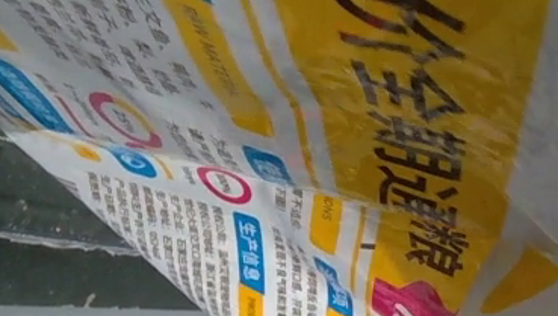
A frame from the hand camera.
the spot at pixel (x=112, y=285) distance from the spot at pixel (x=68, y=272) (metres):
0.041
point-to-point distance the spot at pixel (x=103, y=229)–the spot at pixel (x=35, y=277) (metres):
0.047
the spot at pixel (x=68, y=272) camera distance (metres):
0.428
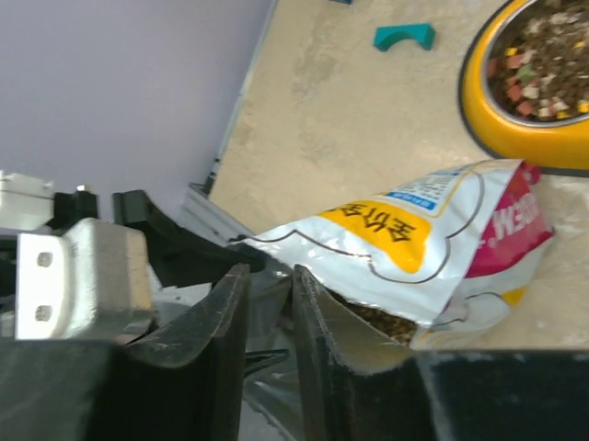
the spot at pixel (x=548, y=311) distance from the spot at pixel (x=233, y=119) (metres):
0.621
point-to-point distance the spot at pixel (x=379, y=289)–the spot at pixel (x=32, y=328) (metres):
0.183
the spot at pixel (x=32, y=328) camera distance (metres):
0.130
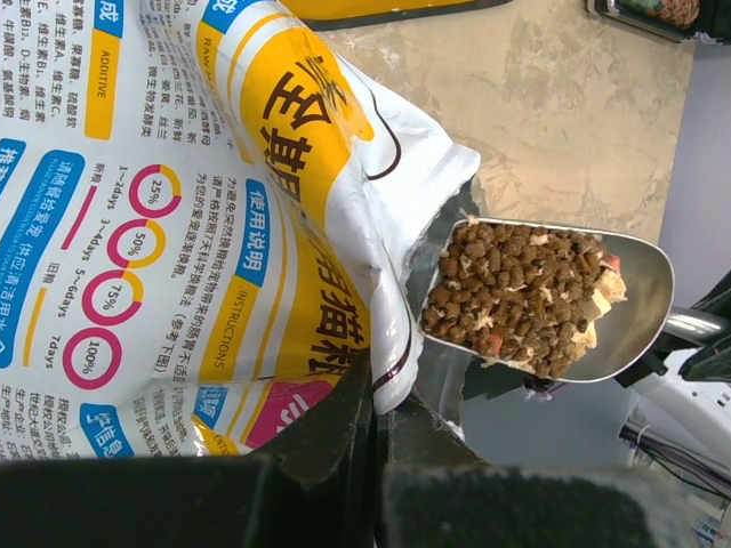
the spot at pixel (x=554, y=364) distance from the spot at pixel (x=306, y=78) (metres):
0.169
point-to-point distance the spot at pixel (x=290, y=435)–the spot at pixel (x=480, y=57) (metres):
0.457
the spot at pixel (x=290, y=435) camera distance (metres):
0.086
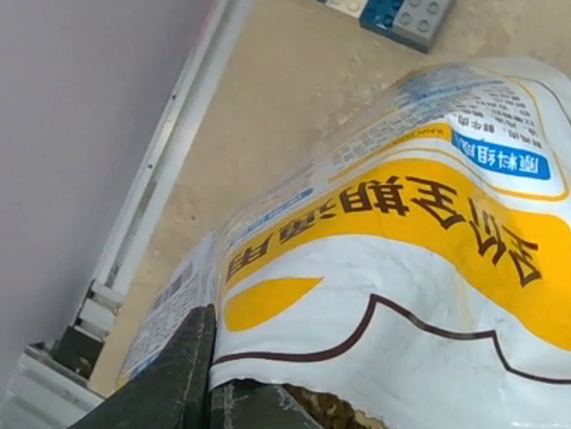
the spot at pixel (x=231, y=34) distance from the spot at pixel (x=79, y=397) (metres):
0.370
point-to-point distance the spot at pixel (x=443, y=278)–the spot at pixel (x=271, y=343) (metres):
0.047
the spot at pixel (x=220, y=196) camera distance (metres):
0.550
